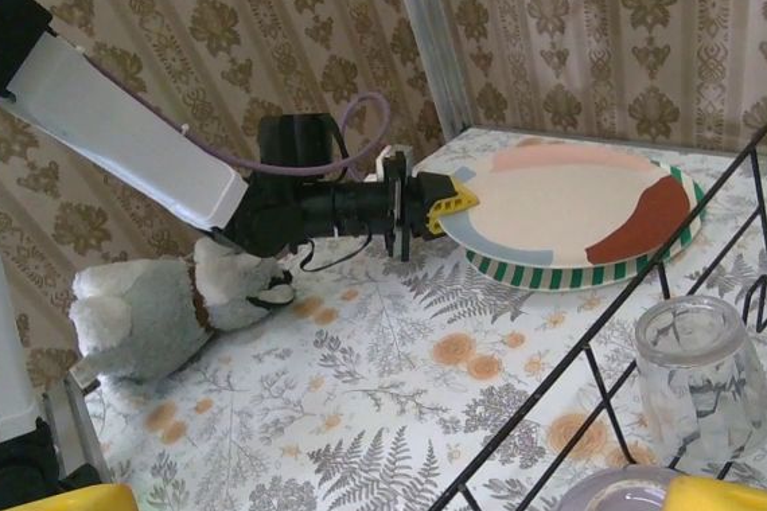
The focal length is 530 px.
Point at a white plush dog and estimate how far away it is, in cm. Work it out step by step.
Pixel: (143, 313)
Edge pixels: (78, 339), (290, 284)
Size in the image = sqrt((290 - 78)^2 + (339 - 284)^2) = 219 px
True size: about 23.1 cm
Distance = focal length * true size / size in the image = 530 * 23.1 / 219 = 55.9 cm
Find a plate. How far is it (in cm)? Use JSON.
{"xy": [568, 206], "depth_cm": 55.7}
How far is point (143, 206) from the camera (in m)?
0.697
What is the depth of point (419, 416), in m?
0.451
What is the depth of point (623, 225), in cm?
51.3
